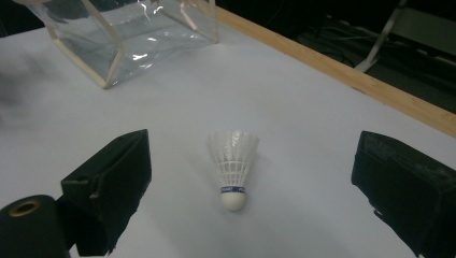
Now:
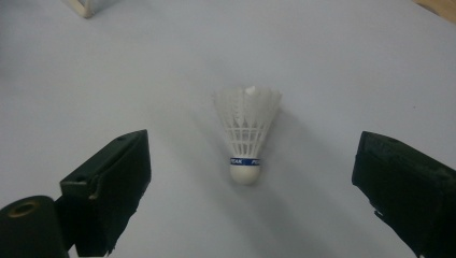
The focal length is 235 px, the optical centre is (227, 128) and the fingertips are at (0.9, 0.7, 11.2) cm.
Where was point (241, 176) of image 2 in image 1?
[230, 202]
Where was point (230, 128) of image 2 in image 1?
[221, 163]
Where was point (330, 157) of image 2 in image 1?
[303, 188]
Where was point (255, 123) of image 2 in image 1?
[240, 157]
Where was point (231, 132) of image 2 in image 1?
[222, 166]
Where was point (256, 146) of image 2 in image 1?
[242, 177]
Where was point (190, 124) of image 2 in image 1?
[187, 165]
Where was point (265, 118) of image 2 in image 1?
[247, 155]
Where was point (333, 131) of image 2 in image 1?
[303, 169]
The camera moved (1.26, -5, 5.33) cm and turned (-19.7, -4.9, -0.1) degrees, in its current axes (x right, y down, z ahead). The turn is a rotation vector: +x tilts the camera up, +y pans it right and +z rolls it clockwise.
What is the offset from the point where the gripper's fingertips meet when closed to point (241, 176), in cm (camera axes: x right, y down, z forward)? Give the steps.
Same point in image 1: (230, 202)
Lens distortion: small
Corrected for the turn = (230, 202) rotated by (19.7, 4.9, 0.1) degrees = (250, 119)
Parallax in y = 119 - 176 = -57 px
Pixels from centre = 119 - 128 = -9 px
Depth = (focal length * move down - pixels from centre * move ahead) / parallax = (235 * (-5) - (-9) * 5.33) / (-57) = (-1175 - (-47.97)) / (-57) = -1127.03 / (-57) = 19.8 cm
Right of the camera = (x - centre x) * depth / focal length = (241 - 227) * 19.8 / 235 = 1.2 cm
Down from the camera = (y - centre y) * depth / focal length = (176 - 128) * 19.8 / 235 = 4.0 cm
From the fingertips = (right, down, depth) - fingertips = (1.2, 4.0, 19.8) - (0.9, 0.7, 11.2) = (0.3, 3.3, 8.6) cm
Between the fingers? no
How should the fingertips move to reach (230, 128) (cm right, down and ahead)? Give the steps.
Same point in image 1: (221, 163)
Lens distortion: small
Corrected for the turn = (221, 163) rotated by (19.7, 4.9, 0.1) degrees = (241, 81)
Parallax in y = 81 - 128 = -47 px
Pixels from centre = 81 - 128 = -47 px
Depth = (focal length * move down - pixels from centre * move ahead) / parallax = (235 * (-5) - (-47) * 5.33) / (-47) = (-1175 - (-250.51)) / (-47) = -924.49 / (-47) = 19.7 cm
Right of the camera = (x - centre x) * depth / focal length = (230 - 227) * 19.7 / 235 = 0.3 cm
Down from the camera = (y - centre y) * depth / focal length = (128 - 128) * 19.7 / 235 = 0.0 cm
From the fingertips = (right, down, depth) - fingertips = (0.3, 0.0, 19.7) - (0.9, 0.7, 11.2) = (-0.6, -0.7, 8.5) cm
Between the fingers? no
